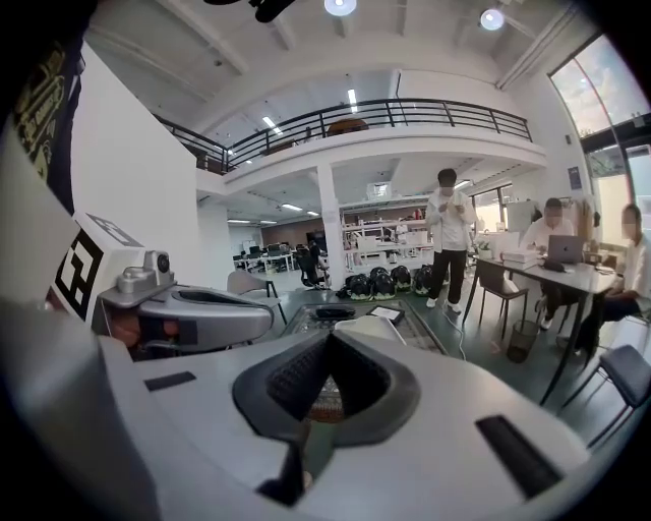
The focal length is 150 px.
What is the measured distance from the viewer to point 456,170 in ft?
10.051

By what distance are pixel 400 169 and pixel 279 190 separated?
10.824 ft

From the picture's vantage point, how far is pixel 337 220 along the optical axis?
261.8 cm

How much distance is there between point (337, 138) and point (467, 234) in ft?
8.127

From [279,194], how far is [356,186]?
2.456 m

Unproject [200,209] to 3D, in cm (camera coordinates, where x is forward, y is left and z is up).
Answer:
(357.0, 375.2, 138.6)

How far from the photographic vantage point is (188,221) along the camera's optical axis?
1085mm

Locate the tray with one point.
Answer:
(371, 328)

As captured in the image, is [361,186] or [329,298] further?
[361,186]

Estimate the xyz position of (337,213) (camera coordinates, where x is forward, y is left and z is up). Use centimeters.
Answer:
(261.0, -10.9, 76.2)

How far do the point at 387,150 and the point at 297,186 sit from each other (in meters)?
2.702

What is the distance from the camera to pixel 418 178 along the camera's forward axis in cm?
381.3

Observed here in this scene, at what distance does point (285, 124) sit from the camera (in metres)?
2.690

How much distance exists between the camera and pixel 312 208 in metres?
5.763

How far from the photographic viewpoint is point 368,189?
2.570 meters

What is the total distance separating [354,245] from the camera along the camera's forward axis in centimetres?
276.8

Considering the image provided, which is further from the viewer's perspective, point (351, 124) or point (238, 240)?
point (238, 240)

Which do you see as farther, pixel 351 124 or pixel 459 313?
pixel 351 124
